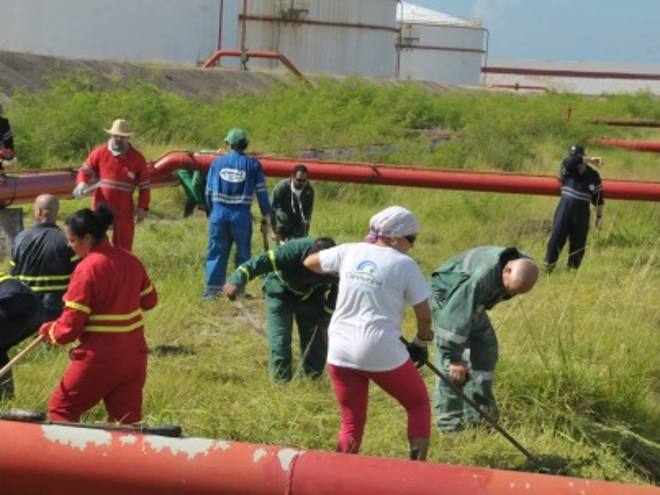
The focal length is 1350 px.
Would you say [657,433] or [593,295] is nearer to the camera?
[657,433]

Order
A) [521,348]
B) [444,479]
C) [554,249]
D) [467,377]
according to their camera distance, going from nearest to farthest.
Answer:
[444,479]
[467,377]
[521,348]
[554,249]

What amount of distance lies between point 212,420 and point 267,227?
19.5ft

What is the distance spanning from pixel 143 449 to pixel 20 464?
10.3 inches

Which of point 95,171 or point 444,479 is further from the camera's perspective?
point 95,171

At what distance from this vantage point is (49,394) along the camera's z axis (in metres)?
7.58

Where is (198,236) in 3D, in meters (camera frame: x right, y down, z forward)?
(-1.56, -0.13, 16.04)

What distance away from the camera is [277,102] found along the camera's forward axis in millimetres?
30944

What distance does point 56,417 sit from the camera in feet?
21.5

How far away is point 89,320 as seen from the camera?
6567 mm

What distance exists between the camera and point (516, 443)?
7138 mm

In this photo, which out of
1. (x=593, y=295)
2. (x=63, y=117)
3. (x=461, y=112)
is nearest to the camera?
(x=593, y=295)

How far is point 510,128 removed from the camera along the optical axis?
30.2 m

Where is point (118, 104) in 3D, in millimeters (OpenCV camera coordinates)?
(-3808, -2584, 24314)

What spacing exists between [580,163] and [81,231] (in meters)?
8.89

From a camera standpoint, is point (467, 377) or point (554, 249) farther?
point (554, 249)

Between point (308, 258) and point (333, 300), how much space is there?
4.93 ft

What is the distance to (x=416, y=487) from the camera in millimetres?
2789

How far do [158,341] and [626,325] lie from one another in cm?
364

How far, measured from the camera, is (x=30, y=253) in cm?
832

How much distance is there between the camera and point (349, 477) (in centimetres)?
282

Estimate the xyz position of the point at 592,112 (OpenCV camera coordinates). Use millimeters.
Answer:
(8317, -4290, 43345)

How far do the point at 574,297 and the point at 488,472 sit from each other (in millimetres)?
9137
